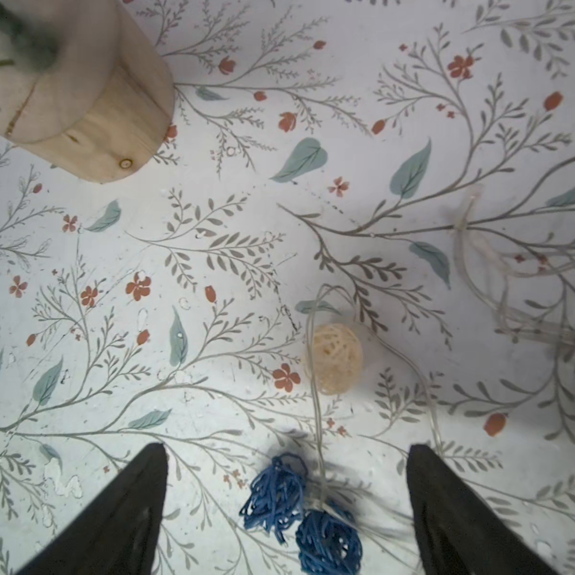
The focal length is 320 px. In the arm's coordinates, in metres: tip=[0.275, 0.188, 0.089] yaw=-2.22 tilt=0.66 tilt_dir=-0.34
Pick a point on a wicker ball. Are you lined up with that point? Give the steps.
Wicker ball: pixel (334, 348)
Spot straight below the gripper: (323, 409)
Error right in the image ≈ 0.008 m
Error up in the image ≈ 0.030 m
Image right, in the arm's axes = (cos(yaw), sin(yaw)) = (cos(-2.22), sin(-2.22)) = (-0.605, -0.797)
Image up, in the arm's axes = (-sin(yaw), cos(yaw)) = (0.797, -0.605)
Move = error right × image right + error up × image up = 0.008 × (-0.605, -0.797) + 0.030 × (0.797, -0.605) = (0.019, -0.025) m
Target = tip + move = (0.275, 0.188) + (0.019, -0.025) = (0.294, 0.163) m
Length of the move = √(0.019² + (-0.025)²) = 0.031 m
Lined up (within 0.02 m)? 0.031 ≥ 0.02, so no
